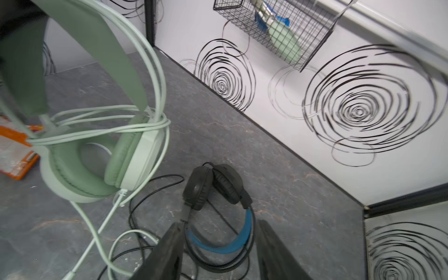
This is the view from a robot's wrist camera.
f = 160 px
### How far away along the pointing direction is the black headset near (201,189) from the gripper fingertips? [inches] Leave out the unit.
8.0

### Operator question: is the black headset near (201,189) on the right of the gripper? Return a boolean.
False

